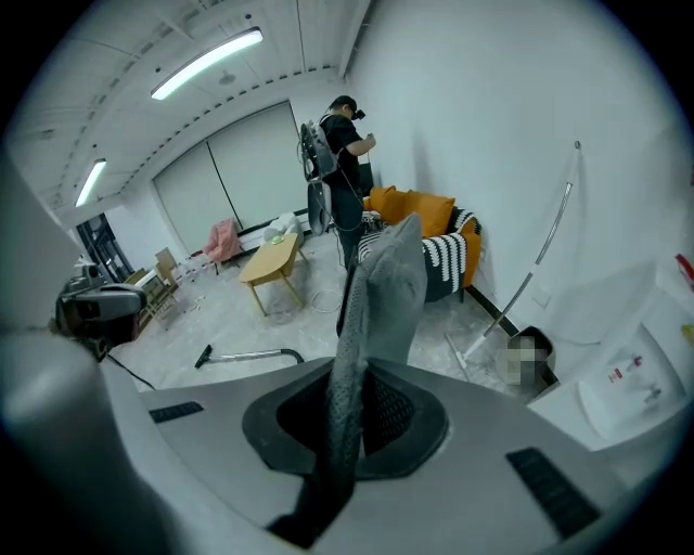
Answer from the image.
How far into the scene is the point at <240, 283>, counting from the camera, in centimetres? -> 223.0 cm.
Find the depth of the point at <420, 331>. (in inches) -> 40.4 in.
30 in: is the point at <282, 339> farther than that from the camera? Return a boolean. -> True
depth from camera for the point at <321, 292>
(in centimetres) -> 161.2 cm.
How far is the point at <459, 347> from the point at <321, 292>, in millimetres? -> 1244 mm.
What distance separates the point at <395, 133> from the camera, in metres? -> 1.337 m.
